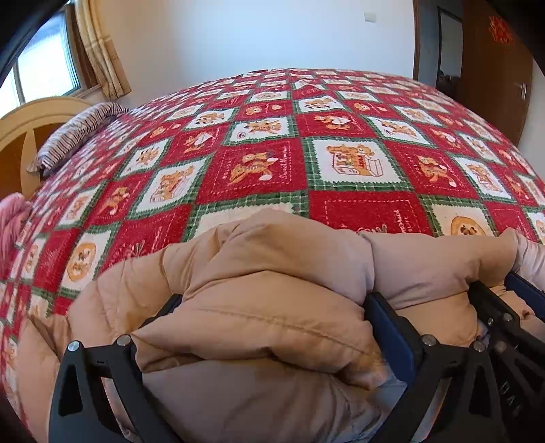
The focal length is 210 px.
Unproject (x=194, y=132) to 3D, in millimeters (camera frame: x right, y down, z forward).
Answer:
(-126, -160, 285)

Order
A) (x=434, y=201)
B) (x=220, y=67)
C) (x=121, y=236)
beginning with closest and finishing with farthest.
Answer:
(x=434, y=201) → (x=121, y=236) → (x=220, y=67)

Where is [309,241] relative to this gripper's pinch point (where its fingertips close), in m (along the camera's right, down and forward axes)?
(0.014, -0.032, -0.047)

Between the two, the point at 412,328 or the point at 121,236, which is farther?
the point at 121,236

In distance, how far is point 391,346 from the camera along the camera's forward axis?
65 mm

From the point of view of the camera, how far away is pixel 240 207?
156mm

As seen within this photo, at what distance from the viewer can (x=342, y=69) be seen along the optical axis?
66.2cm

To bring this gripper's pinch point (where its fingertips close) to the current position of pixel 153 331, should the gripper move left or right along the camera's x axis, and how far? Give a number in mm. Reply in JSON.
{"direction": "left", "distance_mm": 43}

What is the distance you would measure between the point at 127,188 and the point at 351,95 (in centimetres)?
43.7

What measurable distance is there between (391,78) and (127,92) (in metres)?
1.715

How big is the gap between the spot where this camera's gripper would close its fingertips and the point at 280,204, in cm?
6.0

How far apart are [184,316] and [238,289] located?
0.022 metres

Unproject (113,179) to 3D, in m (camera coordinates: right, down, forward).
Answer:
(-0.250, -0.086, 0.246)

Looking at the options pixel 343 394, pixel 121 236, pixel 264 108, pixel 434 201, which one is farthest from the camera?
pixel 264 108

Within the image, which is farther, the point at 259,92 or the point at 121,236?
the point at 259,92

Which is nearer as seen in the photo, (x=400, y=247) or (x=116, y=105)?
(x=400, y=247)

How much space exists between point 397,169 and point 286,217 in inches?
5.72

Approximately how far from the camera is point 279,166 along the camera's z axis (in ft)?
0.600

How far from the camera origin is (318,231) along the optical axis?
8.8cm

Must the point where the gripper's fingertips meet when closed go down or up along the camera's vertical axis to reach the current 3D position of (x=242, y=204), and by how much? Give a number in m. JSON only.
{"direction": "up", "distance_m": 0.058}

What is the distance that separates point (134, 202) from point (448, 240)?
0.932 ft

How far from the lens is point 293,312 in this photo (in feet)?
0.211

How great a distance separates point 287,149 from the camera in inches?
7.86

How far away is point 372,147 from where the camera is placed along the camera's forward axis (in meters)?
0.192

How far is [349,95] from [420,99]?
0.222 m

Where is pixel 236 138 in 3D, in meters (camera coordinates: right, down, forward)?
(-0.048, -0.120, 0.239)

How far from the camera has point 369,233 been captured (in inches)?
4.17
